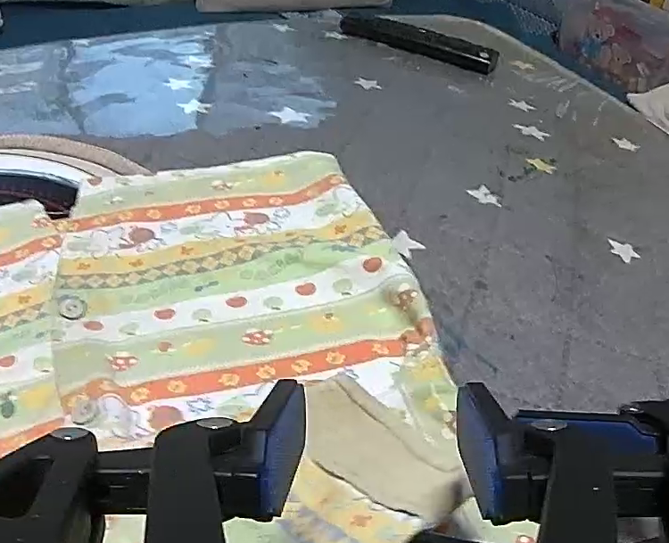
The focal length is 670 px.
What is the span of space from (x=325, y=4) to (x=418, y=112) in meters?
1.434

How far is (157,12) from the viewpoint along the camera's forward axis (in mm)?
1648

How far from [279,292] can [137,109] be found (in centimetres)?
23.1

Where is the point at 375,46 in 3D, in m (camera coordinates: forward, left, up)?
(0.627, -0.039, 0.223)

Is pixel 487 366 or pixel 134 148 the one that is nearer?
pixel 487 366

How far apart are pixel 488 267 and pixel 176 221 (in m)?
0.173

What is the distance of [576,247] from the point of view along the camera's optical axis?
380 mm

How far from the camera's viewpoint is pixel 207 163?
1.342 feet

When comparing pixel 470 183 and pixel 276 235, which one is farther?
pixel 470 183

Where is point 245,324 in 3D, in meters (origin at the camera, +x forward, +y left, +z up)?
(0.295, 0.040, -0.024)

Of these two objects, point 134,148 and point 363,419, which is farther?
point 134,148

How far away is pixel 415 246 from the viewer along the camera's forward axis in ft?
1.190

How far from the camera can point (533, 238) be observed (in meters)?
0.384

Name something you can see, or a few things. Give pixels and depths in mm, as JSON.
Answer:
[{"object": "shirt", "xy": [235, 288], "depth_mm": 314}]

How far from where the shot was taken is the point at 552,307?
33.2 cm

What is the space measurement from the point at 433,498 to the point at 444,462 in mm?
18

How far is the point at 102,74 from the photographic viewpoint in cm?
50.4

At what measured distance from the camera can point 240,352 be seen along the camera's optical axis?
0.923ft
